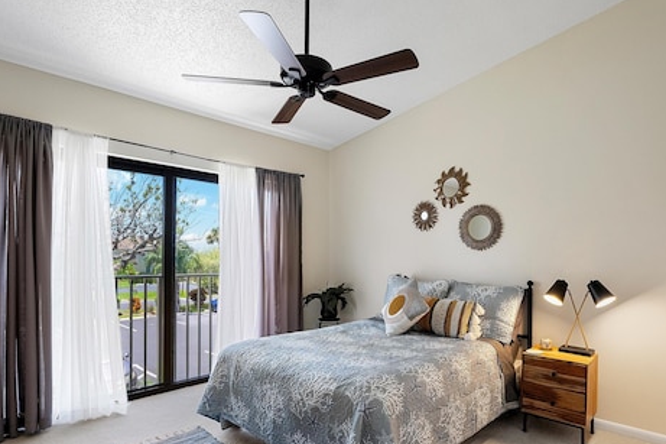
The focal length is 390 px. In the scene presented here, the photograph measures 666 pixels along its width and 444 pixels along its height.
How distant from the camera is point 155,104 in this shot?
3796mm

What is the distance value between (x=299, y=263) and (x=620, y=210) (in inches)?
127

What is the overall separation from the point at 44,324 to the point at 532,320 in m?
3.82

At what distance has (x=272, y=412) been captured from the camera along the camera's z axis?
2259 millimetres

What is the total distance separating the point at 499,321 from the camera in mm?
2934

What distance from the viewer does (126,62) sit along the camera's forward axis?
3.21 meters

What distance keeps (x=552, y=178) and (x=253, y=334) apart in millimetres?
3288

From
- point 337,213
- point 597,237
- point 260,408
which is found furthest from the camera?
point 337,213

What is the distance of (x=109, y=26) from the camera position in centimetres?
283

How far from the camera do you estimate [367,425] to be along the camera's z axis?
69.5 inches

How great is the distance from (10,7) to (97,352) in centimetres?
242

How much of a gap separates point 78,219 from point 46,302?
68 centimetres

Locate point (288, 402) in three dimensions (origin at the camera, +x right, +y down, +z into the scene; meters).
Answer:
(-0.25, 1.04, 2.15)

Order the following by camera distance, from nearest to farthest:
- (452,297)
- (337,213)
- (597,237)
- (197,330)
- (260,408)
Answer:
1. (260,408)
2. (597,237)
3. (452,297)
4. (197,330)
5. (337,213)

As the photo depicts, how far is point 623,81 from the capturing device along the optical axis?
9.21 feet

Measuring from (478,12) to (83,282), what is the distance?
12.1 ft

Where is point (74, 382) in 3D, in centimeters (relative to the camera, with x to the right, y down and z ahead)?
(-200, 127, 308)

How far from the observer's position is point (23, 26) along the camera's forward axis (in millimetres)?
2794

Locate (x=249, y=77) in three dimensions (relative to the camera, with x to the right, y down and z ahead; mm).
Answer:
(-681, -1191, 3423)

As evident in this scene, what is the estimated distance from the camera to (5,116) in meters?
2.98

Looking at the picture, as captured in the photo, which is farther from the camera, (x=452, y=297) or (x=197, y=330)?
(x=197, y=330)

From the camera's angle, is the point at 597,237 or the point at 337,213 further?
the point at 337,213

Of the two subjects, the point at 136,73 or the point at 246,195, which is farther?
the point at 246,195
